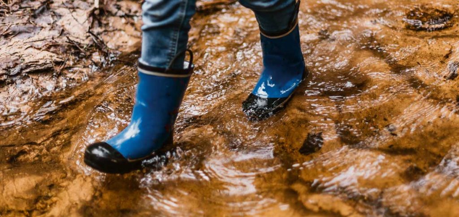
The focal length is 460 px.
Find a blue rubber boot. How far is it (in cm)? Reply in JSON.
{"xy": [144, 120], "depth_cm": 82.8}
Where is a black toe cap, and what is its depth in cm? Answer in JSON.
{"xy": [109, 159], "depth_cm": 79.8}
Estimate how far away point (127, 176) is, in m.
0.844
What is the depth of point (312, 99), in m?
0.982
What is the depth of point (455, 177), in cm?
75.1
